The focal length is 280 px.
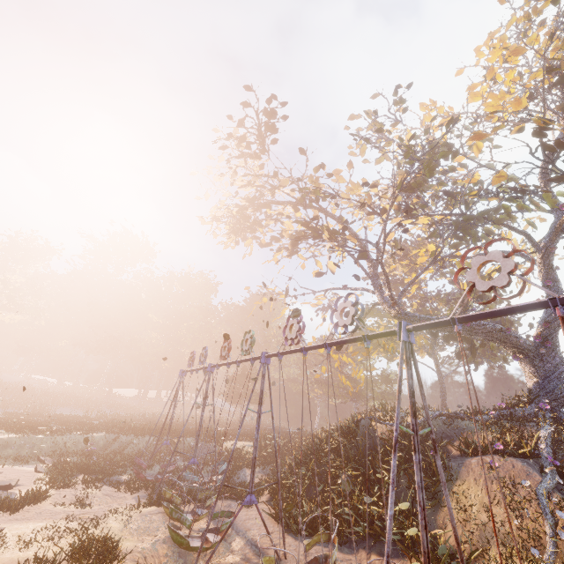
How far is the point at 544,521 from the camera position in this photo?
8250 mm

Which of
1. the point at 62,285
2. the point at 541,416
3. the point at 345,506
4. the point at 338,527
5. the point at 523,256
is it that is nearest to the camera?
the point at 338,527

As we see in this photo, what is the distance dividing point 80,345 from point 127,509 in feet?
191

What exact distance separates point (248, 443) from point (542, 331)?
79.9 feet

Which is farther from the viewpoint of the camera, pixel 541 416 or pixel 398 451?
pixel 541 416

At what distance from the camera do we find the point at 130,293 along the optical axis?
209ft

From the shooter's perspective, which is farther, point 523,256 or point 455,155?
point 523,256

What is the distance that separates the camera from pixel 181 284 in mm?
73750

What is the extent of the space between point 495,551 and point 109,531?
1245 centimetres

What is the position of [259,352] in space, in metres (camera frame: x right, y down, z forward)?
(-4.58, 14.46, 57.50)

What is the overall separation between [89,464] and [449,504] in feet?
63.8

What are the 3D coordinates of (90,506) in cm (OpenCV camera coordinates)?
(-789, 923, 1161)

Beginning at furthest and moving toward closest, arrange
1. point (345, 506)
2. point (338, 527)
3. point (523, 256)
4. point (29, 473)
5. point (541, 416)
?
point (523, 256), point (29, 473), point (541, 416), point (345, 506), point (338, 527)

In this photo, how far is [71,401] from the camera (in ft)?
152

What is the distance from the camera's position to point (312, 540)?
27.2 ft

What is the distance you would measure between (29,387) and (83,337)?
1277 cm

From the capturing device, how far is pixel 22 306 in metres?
53.1

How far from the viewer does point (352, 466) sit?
13.0 m

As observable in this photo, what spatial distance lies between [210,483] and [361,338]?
13932mm

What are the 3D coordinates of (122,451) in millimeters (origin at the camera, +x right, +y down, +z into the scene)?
(-12462, 13291, 22094)

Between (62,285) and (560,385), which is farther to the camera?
(62,285)

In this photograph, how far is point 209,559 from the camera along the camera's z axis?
7.84m

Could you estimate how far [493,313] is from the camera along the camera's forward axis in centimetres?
465
